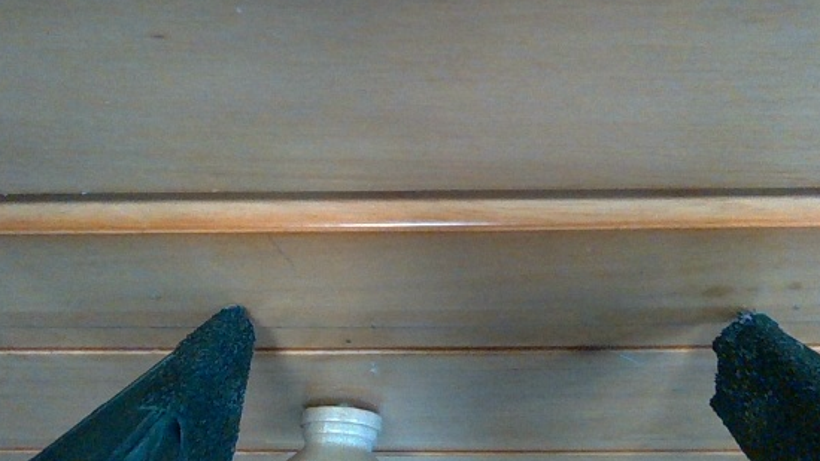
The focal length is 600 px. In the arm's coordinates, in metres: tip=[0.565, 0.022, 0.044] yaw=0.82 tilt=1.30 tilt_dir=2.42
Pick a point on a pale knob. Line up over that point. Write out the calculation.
Pale knob: at (337, 458)
Spot straight below the gripper: (472, 324)
Error right in the image ≈ -0.029 m
Error up in the image ≈ -0.007 m
Image right, in the arm's axes = (cos(yaw), sin(yaw)) = (cos(0.82), sin(0.82)) = (0.682, 0.731)
Image up, in the arm's axes = (-sin(yaw), cos(yaw)) = (-0.731, 0.682)
Move = error right × image right + error up × image up = -0.029 × (0.682, 0.731) + (-0.007) × (-0.731, 0.682) = (-0.015, -0.026) m
New position = tip + move = (0.565, 0.022) + (-0.015, -0.026) = (0.550, -0.004) m
Length of the move = √((-0.015)² + (-0.026)²) = 0.030 m
Lined up before the move (within 0.02 m)? 0.030 ≥ 0.02, so no
